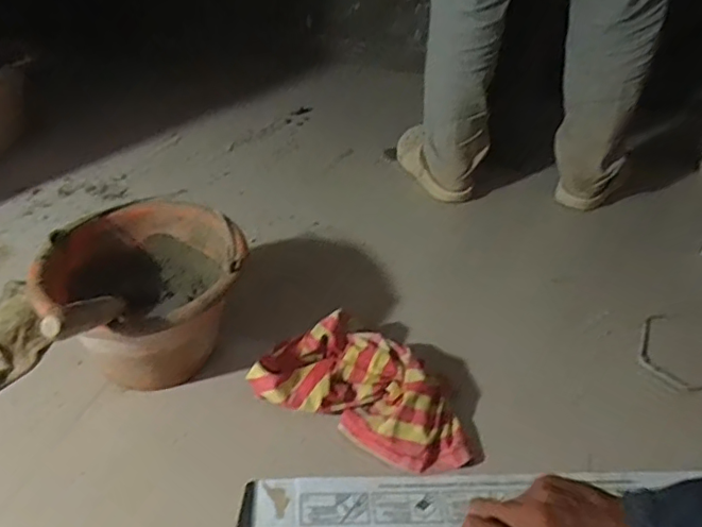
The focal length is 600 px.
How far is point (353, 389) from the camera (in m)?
0.721
